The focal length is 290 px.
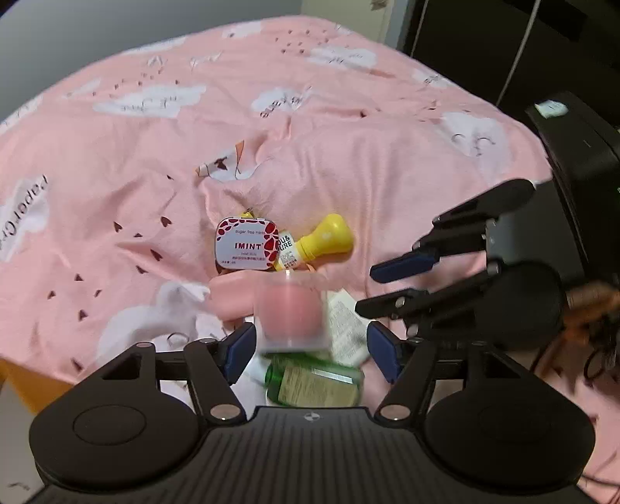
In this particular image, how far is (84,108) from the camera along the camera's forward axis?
1.129ft

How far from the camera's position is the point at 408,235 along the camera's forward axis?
26.4 cm

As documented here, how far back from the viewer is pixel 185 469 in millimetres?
41

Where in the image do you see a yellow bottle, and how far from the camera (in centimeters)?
[318, 243], 26.9 centimeters

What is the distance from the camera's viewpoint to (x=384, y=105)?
522mm

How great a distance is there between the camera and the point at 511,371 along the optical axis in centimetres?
6.7

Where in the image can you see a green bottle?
(314, 382)

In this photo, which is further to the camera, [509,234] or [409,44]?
[409,44]

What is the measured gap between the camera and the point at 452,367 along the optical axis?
83 mm

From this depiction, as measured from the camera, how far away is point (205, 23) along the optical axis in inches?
55.02

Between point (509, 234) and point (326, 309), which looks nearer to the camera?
point (509, 234)

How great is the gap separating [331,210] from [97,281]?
0.25 m

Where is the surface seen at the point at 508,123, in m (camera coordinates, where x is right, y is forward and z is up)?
(0.388, 0.428, 0.265)

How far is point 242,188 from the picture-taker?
28.4 cm

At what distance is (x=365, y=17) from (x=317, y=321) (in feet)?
7.42

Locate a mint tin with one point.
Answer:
(247, 243)

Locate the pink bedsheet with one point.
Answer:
(116, 163)

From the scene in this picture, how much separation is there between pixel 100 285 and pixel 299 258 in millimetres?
202

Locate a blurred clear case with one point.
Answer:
[291, 314]

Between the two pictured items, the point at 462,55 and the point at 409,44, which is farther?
the point at 409,44

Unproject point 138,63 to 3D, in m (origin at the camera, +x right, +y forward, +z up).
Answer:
(-0.510, 0.594, 0.576)

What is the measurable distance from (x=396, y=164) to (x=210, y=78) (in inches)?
20.17
